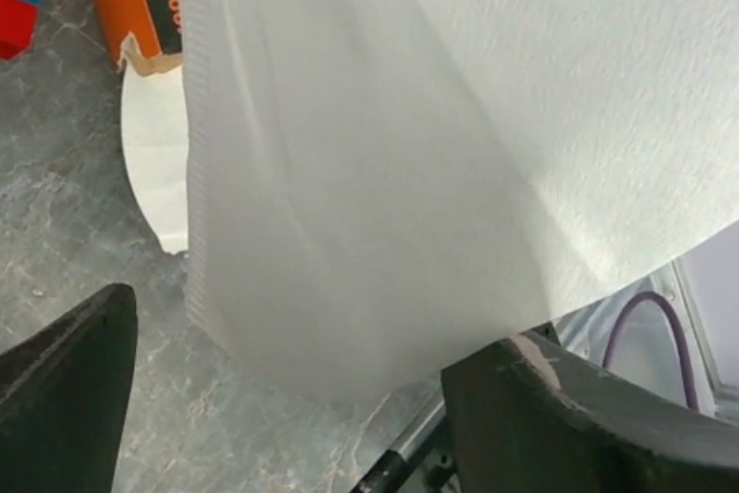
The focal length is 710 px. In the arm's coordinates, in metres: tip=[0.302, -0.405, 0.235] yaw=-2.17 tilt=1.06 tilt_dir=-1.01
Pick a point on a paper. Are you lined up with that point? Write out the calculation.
Paper: at (549, 20)
Spot straight below the gripper: (282, 299)
Error right in the picture ~ -0.009 m, ignoring height (the point only appears right of the landing spot because of the viewpoint)
Error up in the picture ~ 0.040 m
Picture right, in the arm's axes = (cos(yaw), sin(yaw)) = (cos(-2.17), sin(-2.17)) = (-0.564, -0.826)
Picture up, in the arm's axes = (-sin(yaw), cos(yaw)) = (0.826, -0.564)
Move = error right * picture right + error up * picture up = -0.009 * (-0.564, -0.826) + 0.040 * (0.826, -0.564) = (0.038, -0.015) m
Target = tip + move = (0.302, -0.405) + (0.038, -0.015) = (0.340, -0.420) m
Length of the move = sqrt(0.038**2 + (-0.015)**2) = 0.041 m
Lined up (within 0.02 m)? 0.041 >= 0.02, so no
